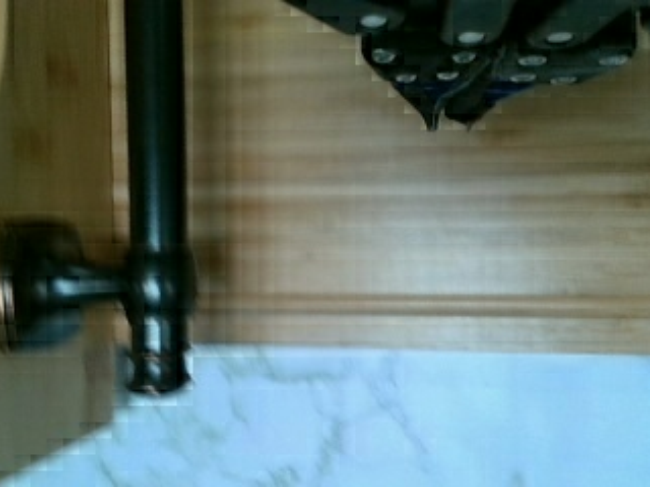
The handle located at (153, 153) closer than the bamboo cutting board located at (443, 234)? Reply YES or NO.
YES
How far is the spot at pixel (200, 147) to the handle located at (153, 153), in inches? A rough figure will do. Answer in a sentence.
The straight-line distance between the spot at pixel (200, 147) and the handle located at (153, 153) is 3in.
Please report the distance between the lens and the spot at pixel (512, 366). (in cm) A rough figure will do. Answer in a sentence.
The spot at pixel (512, 366) lies at roughly 28cm from the camera.
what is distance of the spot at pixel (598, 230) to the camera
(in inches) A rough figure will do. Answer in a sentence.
The spot at pixel (598, 230) is at a depth of 10in.
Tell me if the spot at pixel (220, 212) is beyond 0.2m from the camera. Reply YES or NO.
YES
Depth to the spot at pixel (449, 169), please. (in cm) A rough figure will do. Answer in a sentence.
The spot at pixel (449, 169) appears at a camera distance of 27cm.
